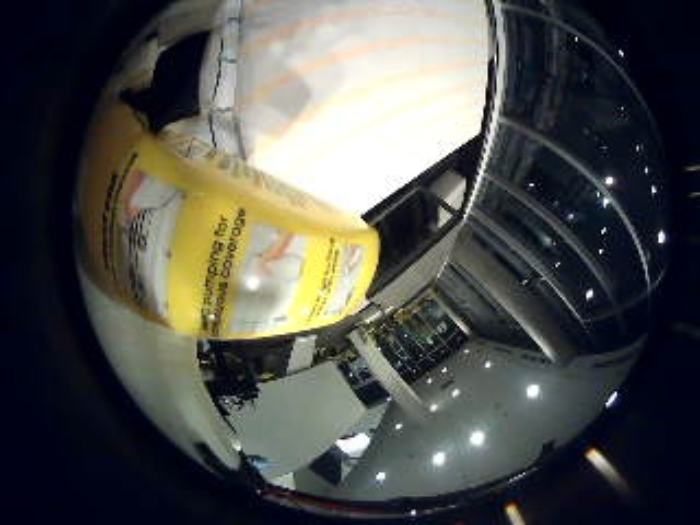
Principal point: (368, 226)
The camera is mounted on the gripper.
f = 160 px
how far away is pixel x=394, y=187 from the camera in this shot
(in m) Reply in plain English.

Pixel x=394, y=187 lies at roughly 0.453 m from the camera.

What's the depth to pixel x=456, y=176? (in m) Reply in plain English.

The estimated depth of pixel x=456, y=176 from the camera is 1.761 m.

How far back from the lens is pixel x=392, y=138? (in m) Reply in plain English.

Along the camera's viewing axis, pixel x=392, y=138 is 0.344 m out.

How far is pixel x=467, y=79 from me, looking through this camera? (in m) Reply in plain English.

The scene depth at pixel x=467, y=79 is 0.344 m.

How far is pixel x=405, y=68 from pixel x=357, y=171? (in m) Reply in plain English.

Straight-line distance, pixel x=405, y=68 to pixel x=357, y=171: 0.234 m.

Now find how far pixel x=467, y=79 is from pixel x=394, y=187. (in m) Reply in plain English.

The segment joining pixel x=394, y=187 and pixel x=467, y=79 has a length of 0.392 m.

